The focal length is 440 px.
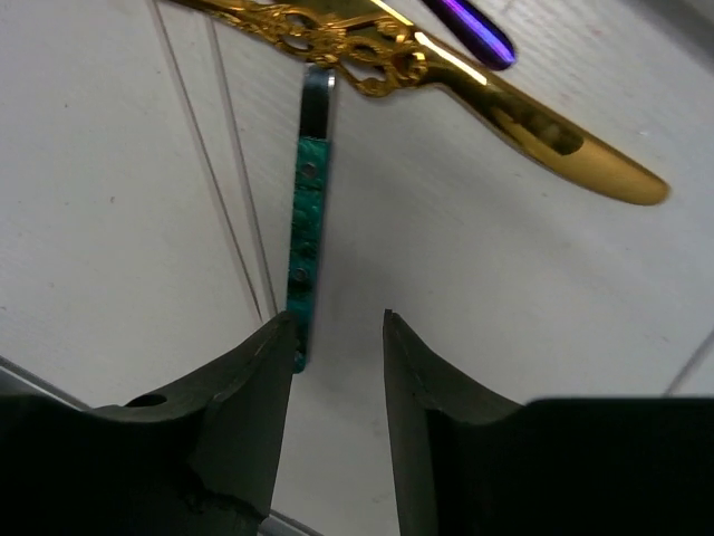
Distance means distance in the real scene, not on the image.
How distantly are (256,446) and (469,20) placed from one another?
0.14 meters

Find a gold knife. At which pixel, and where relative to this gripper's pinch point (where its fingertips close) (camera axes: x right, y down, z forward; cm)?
(524, 128), offset (6.7, -6.9, 0.7)

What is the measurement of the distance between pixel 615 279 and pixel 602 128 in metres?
0.06

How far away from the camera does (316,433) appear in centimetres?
24.5

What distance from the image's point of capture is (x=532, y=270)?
0.18 metres

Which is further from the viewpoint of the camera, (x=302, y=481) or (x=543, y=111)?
(x=302, y=481)

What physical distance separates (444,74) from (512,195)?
0.175 ft

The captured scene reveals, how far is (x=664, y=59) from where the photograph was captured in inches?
5.70

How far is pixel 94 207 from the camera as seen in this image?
198 millimetres

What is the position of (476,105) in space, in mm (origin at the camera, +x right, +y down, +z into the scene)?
(43, -60, 155)

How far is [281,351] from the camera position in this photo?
0.12 m

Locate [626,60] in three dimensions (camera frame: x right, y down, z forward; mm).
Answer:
(91, -72, 146)

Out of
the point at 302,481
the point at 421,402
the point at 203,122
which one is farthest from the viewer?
the point at 302,481

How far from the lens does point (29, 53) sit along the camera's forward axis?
0.560 ft

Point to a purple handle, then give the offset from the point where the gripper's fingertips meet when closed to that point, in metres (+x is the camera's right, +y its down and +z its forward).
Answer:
(474, 31), offset (0.046, -0.098, -0.004)

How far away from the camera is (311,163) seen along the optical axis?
0.17 meters

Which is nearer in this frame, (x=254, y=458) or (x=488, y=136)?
(x=254, y=458)

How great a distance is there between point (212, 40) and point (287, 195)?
6.3cm

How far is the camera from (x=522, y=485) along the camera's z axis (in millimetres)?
37
